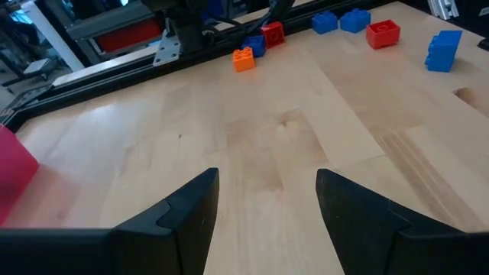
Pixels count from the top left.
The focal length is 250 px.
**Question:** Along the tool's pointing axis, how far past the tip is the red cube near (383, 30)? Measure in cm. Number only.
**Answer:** 25.3

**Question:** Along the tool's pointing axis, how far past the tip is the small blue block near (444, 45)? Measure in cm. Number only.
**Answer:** 17.4

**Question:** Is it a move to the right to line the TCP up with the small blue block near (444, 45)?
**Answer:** yes

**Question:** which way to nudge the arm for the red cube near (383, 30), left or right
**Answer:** right

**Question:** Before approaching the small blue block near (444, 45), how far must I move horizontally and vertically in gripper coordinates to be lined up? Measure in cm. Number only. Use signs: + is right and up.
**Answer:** (19.3, 6.1)

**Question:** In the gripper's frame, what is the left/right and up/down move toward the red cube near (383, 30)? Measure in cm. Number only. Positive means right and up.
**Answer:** (16.7, 8.0)

